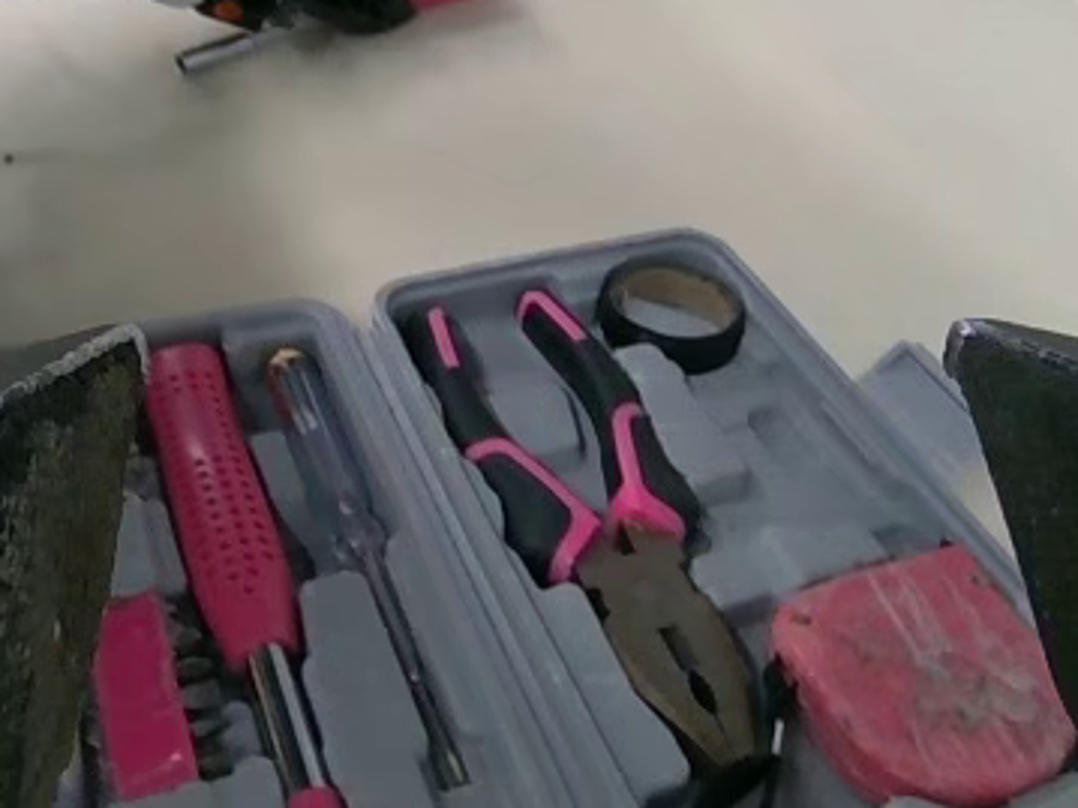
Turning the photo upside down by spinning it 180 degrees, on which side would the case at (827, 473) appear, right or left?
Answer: left
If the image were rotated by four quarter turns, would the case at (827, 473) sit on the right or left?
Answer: right
